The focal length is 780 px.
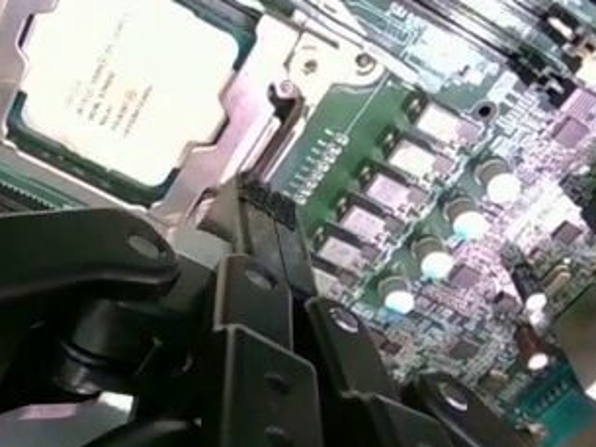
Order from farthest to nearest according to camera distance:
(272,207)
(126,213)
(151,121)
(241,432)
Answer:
(151,121), (272,207), (126,213), (241,432)

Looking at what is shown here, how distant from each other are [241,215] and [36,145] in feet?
0.22

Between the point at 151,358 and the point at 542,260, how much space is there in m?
0.14

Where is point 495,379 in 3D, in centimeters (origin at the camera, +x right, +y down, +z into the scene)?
(5.8, 4.7, 23.8)

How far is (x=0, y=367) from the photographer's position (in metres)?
0.10

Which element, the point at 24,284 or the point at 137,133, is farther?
the point at 137,133

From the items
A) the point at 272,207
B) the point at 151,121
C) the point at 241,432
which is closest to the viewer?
the point at 241,432

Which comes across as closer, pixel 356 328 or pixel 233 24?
pixel 356 328

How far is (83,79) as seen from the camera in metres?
0.17

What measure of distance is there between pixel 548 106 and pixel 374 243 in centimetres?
5.3

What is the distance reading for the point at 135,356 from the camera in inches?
4.28

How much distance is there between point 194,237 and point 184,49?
54 millimetres

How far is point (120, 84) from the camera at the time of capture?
0.17 metres

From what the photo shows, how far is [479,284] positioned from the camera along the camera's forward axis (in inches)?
8.68

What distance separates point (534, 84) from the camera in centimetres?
17.6

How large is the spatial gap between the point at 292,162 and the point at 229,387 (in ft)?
0.38

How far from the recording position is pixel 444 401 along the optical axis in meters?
0.12

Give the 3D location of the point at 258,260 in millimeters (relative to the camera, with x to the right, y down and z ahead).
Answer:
(-7, 7, 136)

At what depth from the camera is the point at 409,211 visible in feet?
0.68

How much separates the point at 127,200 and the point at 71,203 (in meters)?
0.02

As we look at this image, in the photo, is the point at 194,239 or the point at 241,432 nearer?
the point at 241,432

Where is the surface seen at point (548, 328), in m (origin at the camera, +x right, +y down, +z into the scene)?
(0.070, 0.030, 0.229)

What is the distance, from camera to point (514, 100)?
0.633 ft
